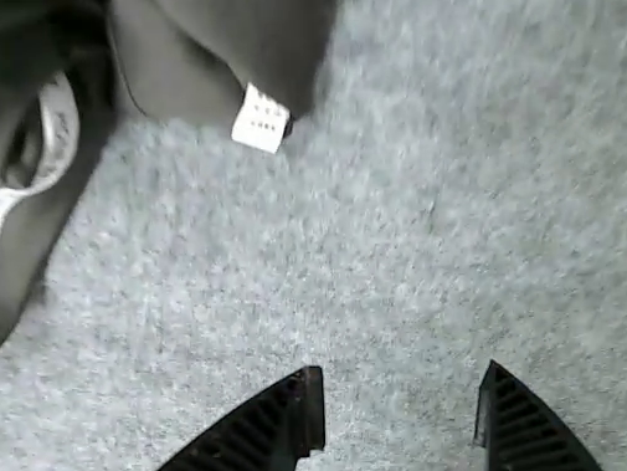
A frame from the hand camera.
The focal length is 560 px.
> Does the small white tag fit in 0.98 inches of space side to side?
Yep
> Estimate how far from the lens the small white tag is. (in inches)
5.9
